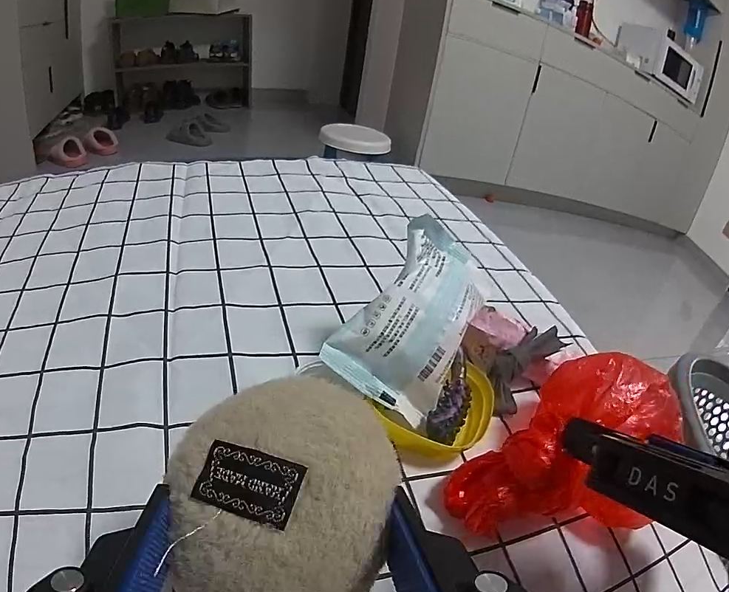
the surface at x=404, y=59–the surface at x=12, y=388 distance: 175.2 centimetres
the surface at x=340, y=108 distance from viewpoint: 278.7 centimetres
the surface at x=577, y=328 z-depth: 36.6 centimetres
camera-to-surface at x=12, y=388 distance: 19.7 centimetres
depth gap the surface at x=542, y=479 vs the surface at x=396, y=533: 9.0 centimetres
range the surface at x=340, y=108 to the surface at x=577, y=328: 274.0 centimetres
